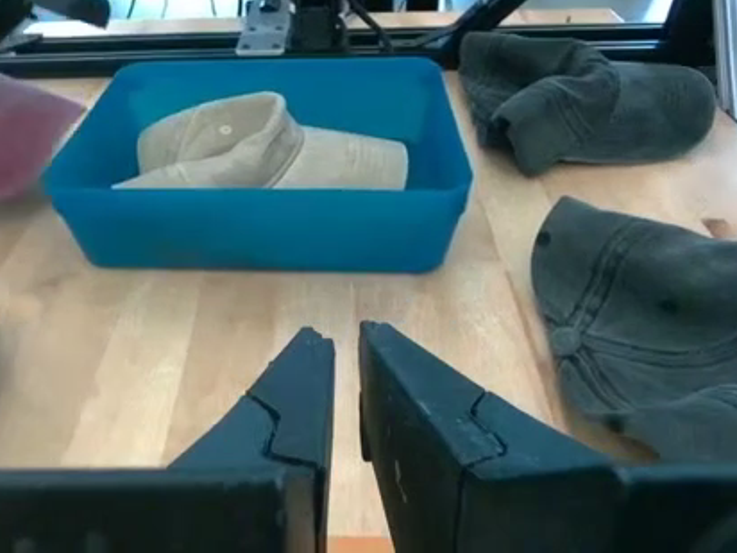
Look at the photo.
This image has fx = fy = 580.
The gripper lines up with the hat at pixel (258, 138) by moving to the left.
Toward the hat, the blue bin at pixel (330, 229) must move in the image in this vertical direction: up.
